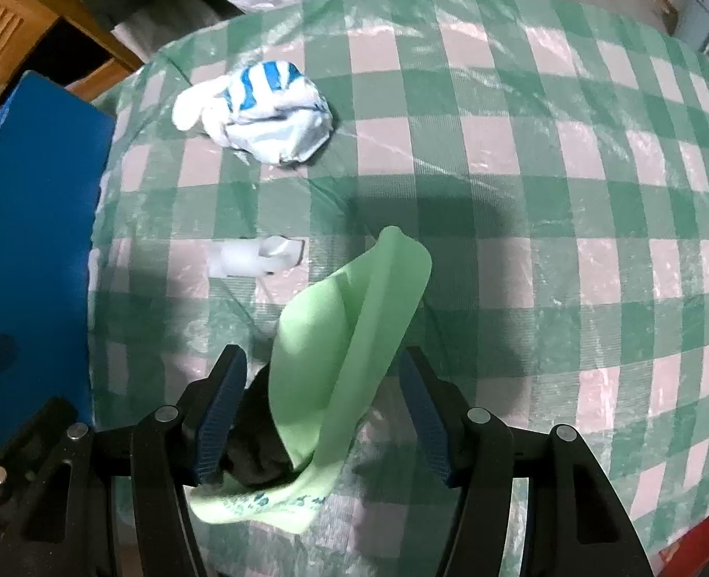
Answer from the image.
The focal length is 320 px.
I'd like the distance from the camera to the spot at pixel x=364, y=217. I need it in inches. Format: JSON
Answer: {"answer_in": 6}
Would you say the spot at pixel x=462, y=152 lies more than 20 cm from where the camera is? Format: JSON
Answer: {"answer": false}
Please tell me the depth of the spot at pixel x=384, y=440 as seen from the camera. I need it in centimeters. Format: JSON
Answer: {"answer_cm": 15}
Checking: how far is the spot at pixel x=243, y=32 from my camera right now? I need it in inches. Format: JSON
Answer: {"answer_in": 6}
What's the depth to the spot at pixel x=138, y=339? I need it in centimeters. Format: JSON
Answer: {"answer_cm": 17}
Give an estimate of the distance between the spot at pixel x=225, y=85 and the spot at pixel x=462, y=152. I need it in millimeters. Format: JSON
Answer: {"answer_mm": 128}
